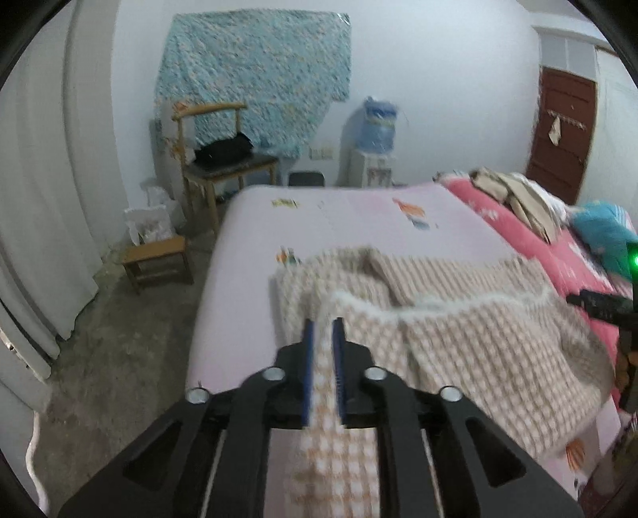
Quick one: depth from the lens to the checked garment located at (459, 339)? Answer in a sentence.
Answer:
The range from the camera to the checked garment located at (459, 339) is 190mm.
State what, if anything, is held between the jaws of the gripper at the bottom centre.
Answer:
The gripper's jaws are open with nothing held between them.
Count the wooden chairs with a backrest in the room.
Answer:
There is one wooden chair with a backrest.
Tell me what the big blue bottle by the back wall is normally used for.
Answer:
It is normally used to hold and supply drinking water.
